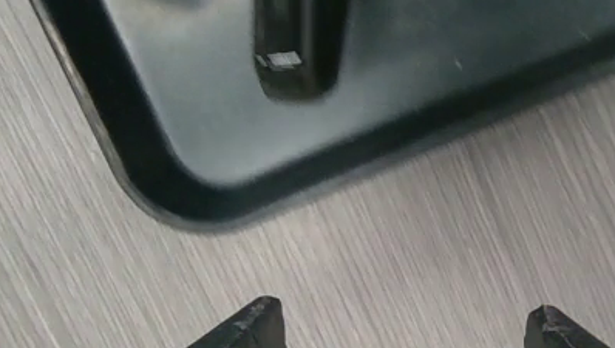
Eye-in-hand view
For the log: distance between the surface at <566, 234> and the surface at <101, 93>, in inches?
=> 7.5 in
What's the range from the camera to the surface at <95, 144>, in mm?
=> 297 mm or so.
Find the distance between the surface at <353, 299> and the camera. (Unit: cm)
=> The depth is 27.9 cm.
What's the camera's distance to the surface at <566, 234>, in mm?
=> The depth is 256 mm.
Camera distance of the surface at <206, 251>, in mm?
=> It's roughly 291 mm from the lens.
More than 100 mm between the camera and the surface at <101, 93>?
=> yep
